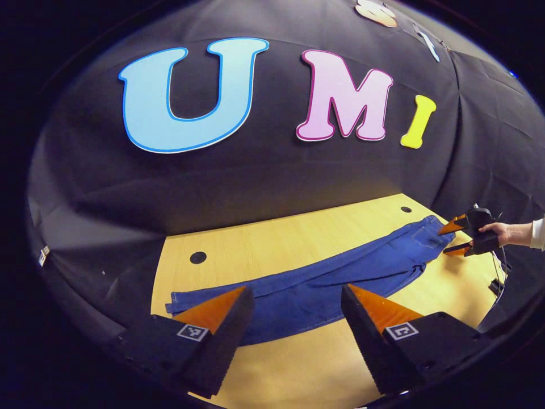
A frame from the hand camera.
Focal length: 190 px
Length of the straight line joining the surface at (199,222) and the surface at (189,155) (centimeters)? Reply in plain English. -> Just about 26.1 centimetres.
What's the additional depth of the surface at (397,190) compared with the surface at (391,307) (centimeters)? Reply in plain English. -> 64.5 centimetres.
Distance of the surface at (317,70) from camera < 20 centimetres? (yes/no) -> No.
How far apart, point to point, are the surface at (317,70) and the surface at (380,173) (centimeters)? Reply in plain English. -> ~50.0 centimetres
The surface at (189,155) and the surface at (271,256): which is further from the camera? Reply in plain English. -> The surface at (271,256), I'd say.
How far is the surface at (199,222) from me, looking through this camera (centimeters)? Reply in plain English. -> Approximately 55.8 centimetres.
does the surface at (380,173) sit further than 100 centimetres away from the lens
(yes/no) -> No.
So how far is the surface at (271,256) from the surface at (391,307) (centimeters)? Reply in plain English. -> Roughly 42.3 centimetres in a straight line.
